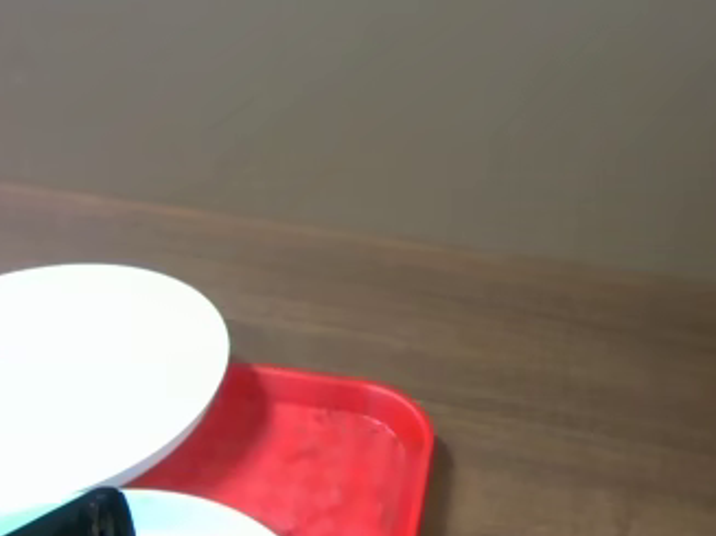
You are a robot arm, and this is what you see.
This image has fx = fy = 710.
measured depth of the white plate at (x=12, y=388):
412 mm.
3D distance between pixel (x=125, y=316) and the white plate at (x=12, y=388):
70 mm.
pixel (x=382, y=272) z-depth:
574 mm.
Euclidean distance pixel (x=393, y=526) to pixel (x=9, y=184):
535 mm.
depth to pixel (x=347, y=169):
616 mm.
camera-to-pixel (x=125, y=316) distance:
453 mm.
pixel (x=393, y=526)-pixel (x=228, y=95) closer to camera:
Pixel (x=393, y=526).
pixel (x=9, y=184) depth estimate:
705 mm.
